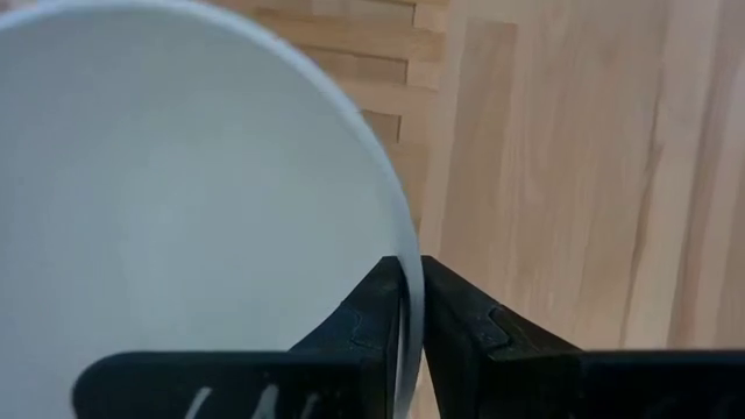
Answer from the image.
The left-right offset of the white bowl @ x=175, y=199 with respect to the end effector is 3.2in to the left.
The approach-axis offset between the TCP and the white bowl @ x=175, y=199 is 1.2in.
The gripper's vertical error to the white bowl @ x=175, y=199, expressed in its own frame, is 0.5in up.
